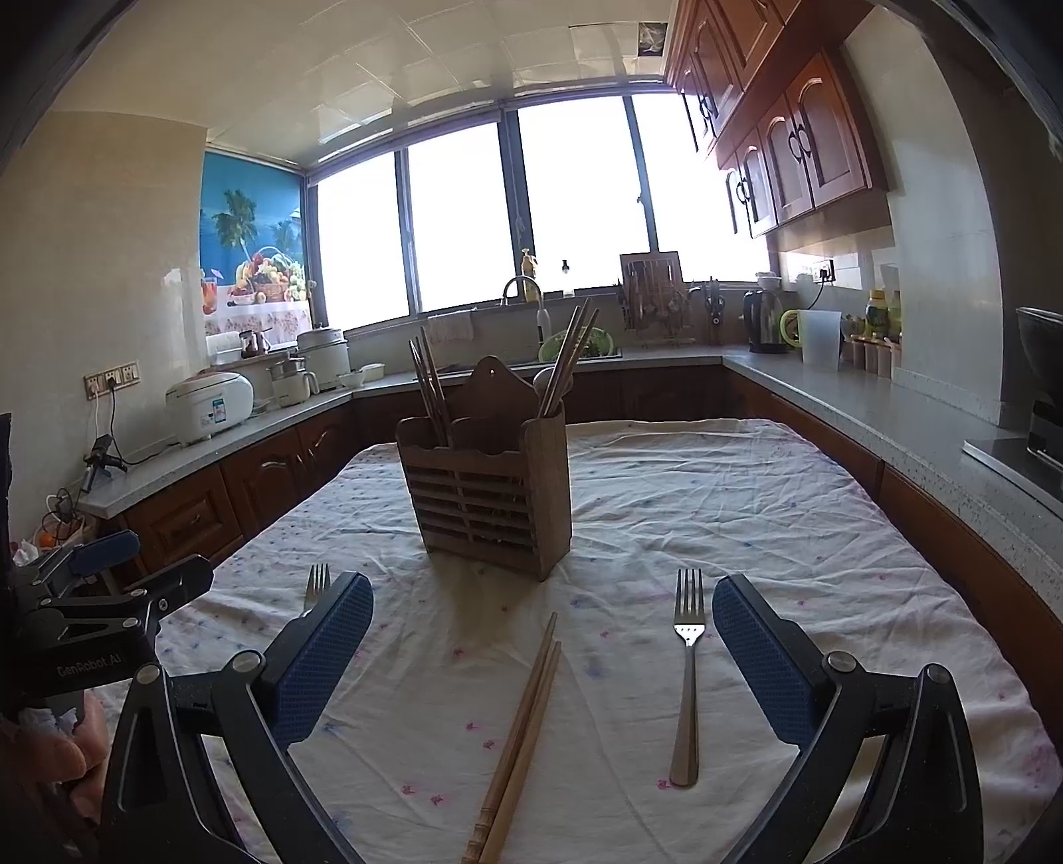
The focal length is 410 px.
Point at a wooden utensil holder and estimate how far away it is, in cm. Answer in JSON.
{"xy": [499, 505], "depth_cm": 33.9}
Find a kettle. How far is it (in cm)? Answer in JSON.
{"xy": [762, 310], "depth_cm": 121.6}
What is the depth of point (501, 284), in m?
2.034
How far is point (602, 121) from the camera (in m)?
1.627
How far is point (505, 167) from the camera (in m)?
1.792
